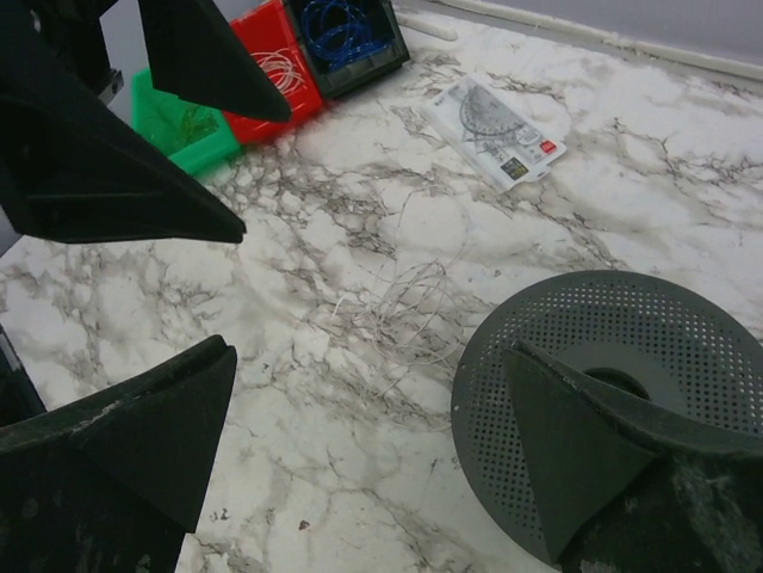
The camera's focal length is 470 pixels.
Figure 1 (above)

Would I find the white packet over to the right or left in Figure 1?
Right.

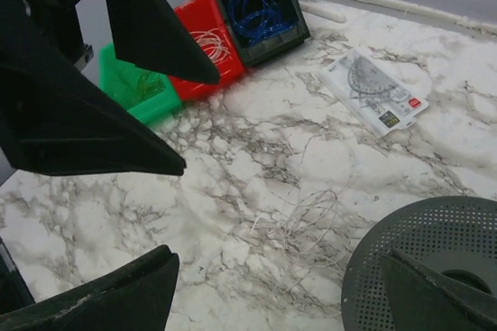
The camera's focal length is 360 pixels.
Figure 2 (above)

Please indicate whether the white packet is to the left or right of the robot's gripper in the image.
Right.

